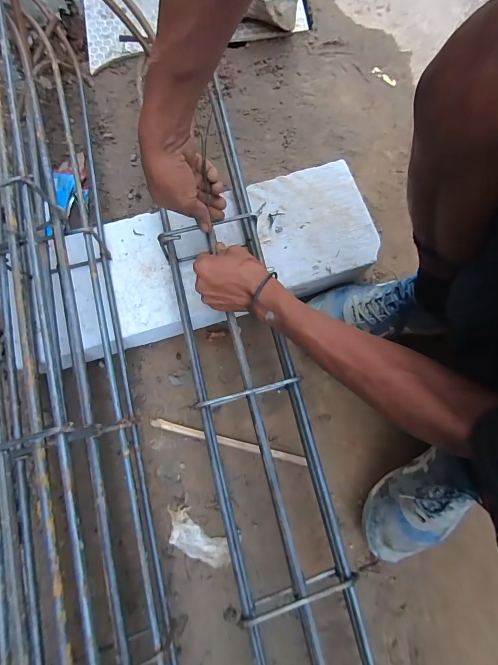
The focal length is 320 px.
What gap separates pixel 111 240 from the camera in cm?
52.0

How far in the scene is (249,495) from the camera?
1.665ft

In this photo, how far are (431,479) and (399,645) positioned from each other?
0.850 feet

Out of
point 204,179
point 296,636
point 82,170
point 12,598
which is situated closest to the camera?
point 12,598

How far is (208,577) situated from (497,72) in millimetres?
628

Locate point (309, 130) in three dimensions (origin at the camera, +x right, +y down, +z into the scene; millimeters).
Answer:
(126, -417, 662)

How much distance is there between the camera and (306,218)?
535 mm

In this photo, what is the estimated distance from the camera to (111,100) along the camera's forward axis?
26.52 inches

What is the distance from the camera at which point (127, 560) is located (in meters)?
0.48

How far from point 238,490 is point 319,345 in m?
0.31

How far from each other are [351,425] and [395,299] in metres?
0.22

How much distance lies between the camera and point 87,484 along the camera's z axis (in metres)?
0.52

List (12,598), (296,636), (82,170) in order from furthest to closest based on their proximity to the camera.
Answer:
(82,170), (296,636), (12,598)

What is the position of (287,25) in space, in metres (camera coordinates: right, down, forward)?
(0.081, -0.648, 0.678)

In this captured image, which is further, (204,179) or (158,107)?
(204,179)

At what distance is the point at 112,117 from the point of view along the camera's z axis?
2.168 ft

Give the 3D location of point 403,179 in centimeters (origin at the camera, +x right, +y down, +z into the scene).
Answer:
(31.0, -30.6, 64.0)

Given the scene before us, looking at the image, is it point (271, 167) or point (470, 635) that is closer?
point (470, 635)

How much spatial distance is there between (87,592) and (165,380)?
1.002ft

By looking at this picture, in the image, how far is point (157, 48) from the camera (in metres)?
0.26

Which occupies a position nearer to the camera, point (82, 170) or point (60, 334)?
point (60, 334)

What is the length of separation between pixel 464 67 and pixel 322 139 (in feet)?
1.77

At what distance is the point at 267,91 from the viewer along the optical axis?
686 mm
